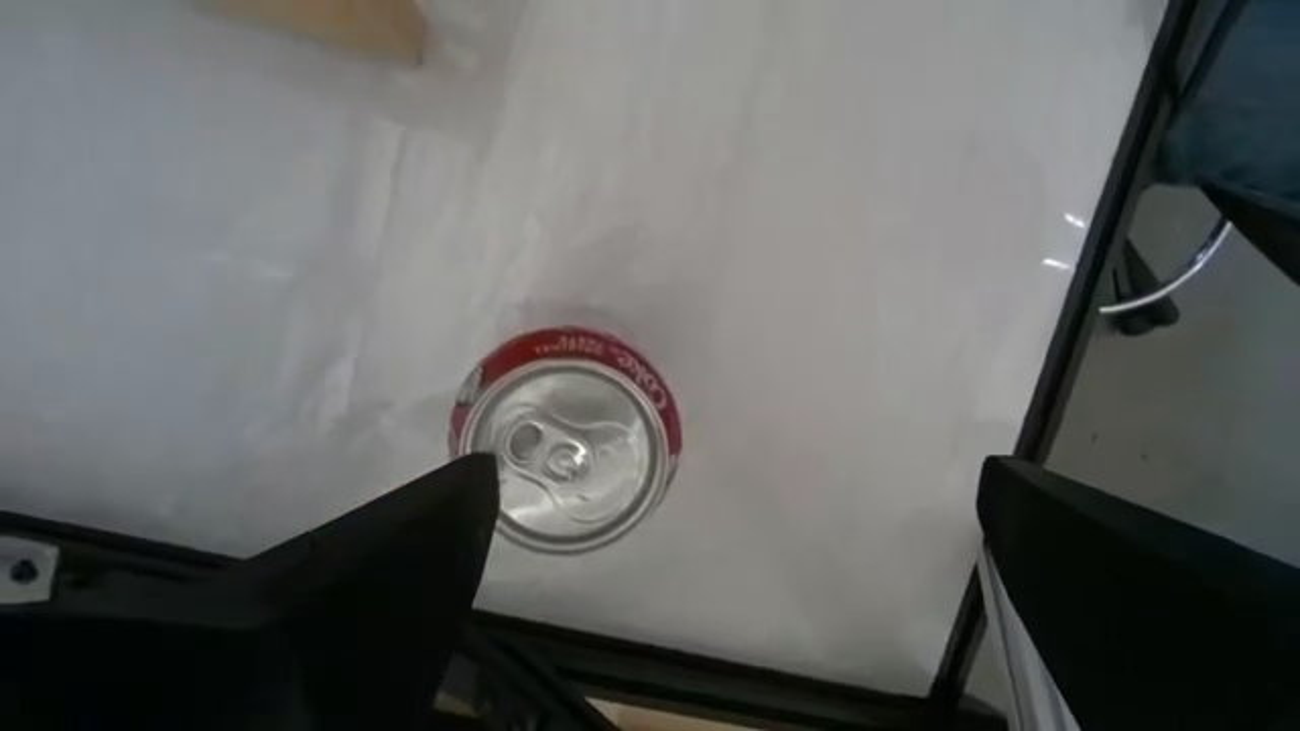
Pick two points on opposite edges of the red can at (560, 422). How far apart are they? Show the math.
True size ≈ 5.7 cm
Opposite edges: (508, 339), (629, 531)
Apparent size = sqrt((629 - 508)^2 + (531 - 339)^2) = 227 px
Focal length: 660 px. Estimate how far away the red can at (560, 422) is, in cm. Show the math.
Distance = focal length * true size / apparent size = 660 * 5.7 / 227 = 16.6 cm
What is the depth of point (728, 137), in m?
0.275
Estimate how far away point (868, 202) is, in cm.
28.5
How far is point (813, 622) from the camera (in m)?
0.310
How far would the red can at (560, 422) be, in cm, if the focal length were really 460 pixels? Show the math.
Distance = focal length * true size / apparent size = 460 * 5.7 / 227 = 11.6 cm
